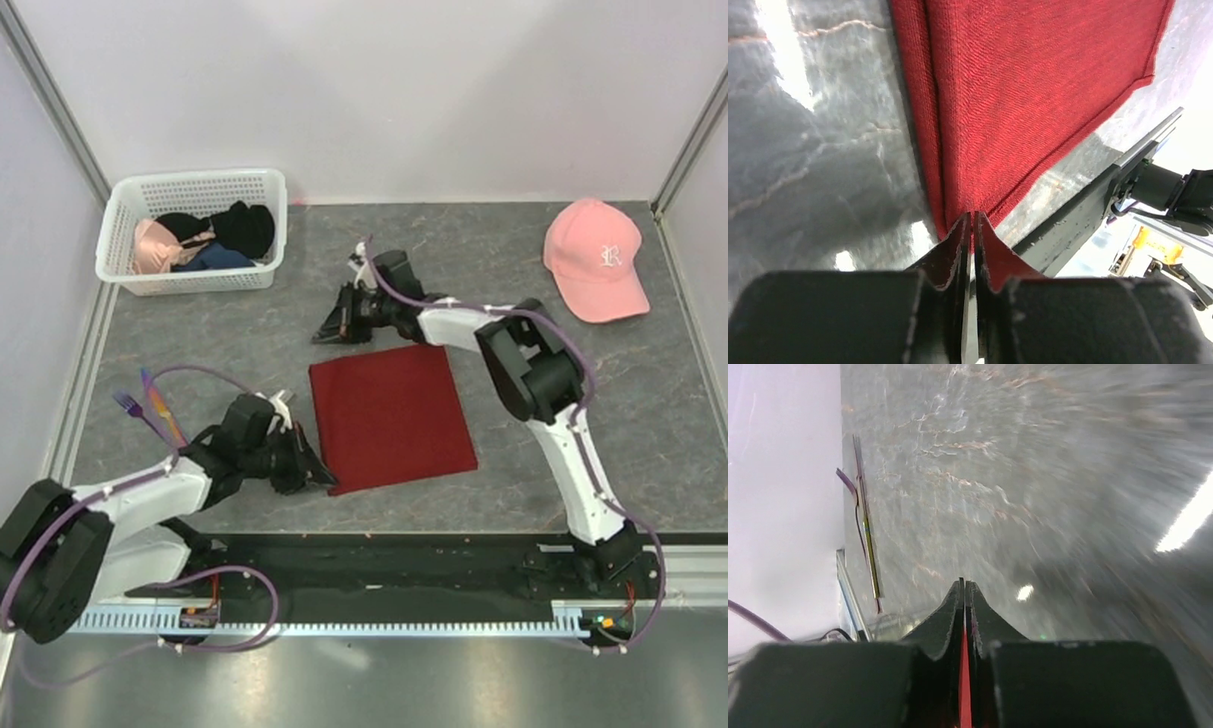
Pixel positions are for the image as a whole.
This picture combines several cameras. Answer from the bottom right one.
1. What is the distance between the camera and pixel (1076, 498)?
Approximately 11.6 cm
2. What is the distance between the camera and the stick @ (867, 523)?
Approximately 40.1 cm
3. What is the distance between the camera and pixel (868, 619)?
Approximately 49.3 cm
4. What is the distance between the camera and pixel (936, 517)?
Approximately 22.1 cm
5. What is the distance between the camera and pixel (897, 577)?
Approximately 32.4 cm
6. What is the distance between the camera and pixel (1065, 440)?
Approximately 11.5 cm
